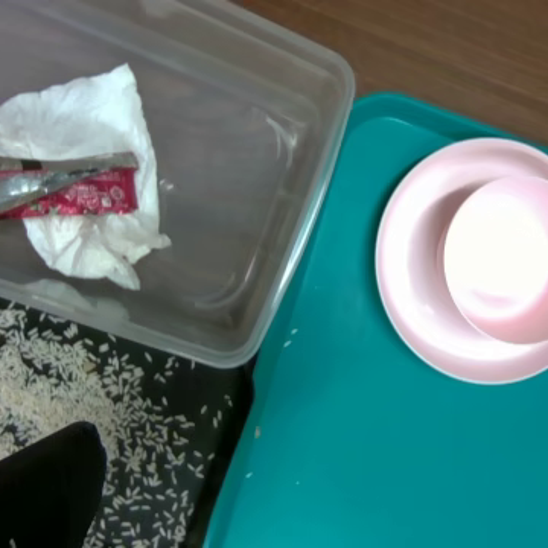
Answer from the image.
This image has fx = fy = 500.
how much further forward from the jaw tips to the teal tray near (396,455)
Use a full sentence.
The along-axis distance from the fingertips to the teal tray works out to 21.1 cm.
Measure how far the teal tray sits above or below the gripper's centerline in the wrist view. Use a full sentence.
From the hand camera's perspective, the teal tray is offset from the gripper centerline by 22.1 cm down.
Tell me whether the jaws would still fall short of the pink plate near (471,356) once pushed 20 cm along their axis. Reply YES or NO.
YES
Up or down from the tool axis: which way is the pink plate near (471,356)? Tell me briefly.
Move the gripper down.
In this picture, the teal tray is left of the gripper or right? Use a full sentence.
Relative to the end effector, the teal tray falls on the right.
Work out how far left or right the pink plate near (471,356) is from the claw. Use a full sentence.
The left/right gap between the gripper fingers and the pink plate near (471,356) measures 9.9 cm right.
